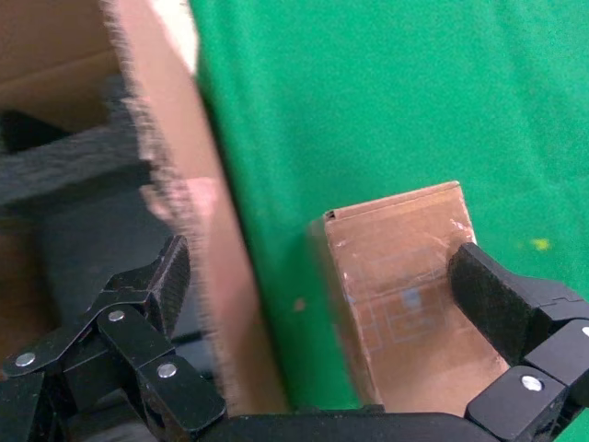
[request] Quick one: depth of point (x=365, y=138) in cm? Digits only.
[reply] 24.1
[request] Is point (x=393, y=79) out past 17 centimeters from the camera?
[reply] yes
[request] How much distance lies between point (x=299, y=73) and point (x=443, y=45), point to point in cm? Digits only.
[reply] 8.7
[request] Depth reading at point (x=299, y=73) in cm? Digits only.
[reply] 24.5
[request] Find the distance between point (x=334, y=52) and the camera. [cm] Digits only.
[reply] 24.4
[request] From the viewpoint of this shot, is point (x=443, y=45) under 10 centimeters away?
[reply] no
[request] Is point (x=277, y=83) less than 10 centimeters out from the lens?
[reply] no
